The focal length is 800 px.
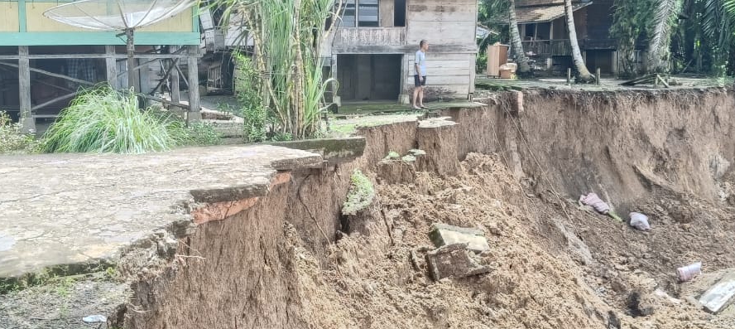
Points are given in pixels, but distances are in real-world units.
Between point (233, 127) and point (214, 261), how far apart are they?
202 inches

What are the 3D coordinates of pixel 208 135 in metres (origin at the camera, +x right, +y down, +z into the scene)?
(-1.89, -0.34, 9.42)

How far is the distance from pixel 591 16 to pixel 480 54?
13.3 ft

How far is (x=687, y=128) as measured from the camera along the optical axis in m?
18.7

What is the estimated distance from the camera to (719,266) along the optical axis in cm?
1541

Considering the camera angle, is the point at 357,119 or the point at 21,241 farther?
the point at 357,119

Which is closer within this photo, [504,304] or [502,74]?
[504,304]

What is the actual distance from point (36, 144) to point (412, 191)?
5091mm

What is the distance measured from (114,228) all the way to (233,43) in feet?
16.2

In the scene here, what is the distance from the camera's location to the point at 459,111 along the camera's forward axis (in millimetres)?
15348

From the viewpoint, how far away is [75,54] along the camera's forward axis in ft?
46.2

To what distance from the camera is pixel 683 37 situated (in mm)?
23621

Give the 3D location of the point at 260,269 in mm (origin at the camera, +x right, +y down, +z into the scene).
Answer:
(-942, 922, 6990)

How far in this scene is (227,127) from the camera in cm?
1114

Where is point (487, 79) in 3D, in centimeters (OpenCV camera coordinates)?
(339, -240, 2250)

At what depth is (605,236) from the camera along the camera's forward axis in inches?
610

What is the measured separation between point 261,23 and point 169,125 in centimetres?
195

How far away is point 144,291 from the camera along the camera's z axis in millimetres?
4472

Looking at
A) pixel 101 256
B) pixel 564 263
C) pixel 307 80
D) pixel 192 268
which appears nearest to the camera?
pixel 101 256

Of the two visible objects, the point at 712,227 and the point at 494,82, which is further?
the point at 494,82

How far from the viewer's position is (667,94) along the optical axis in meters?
18.6

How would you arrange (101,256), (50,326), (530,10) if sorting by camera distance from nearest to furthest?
(50,326) → (101,256) → (530,10)

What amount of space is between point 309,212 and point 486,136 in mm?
7643
